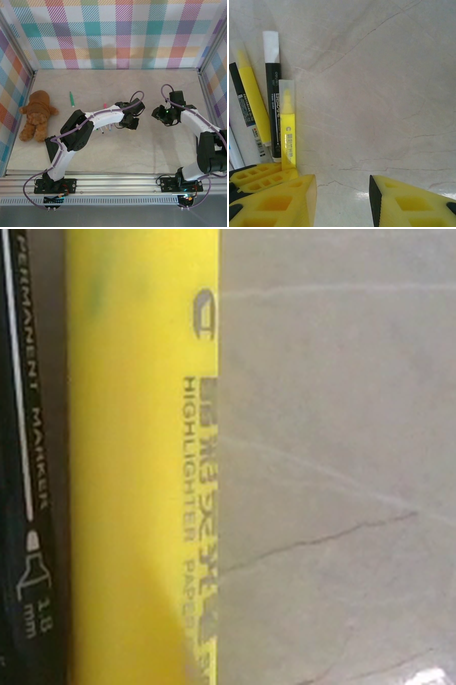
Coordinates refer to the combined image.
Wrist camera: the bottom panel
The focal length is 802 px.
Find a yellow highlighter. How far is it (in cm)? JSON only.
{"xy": [143, 425], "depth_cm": 7.5}
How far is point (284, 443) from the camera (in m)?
0.09
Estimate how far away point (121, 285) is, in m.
0.07
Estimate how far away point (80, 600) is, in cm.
8.1
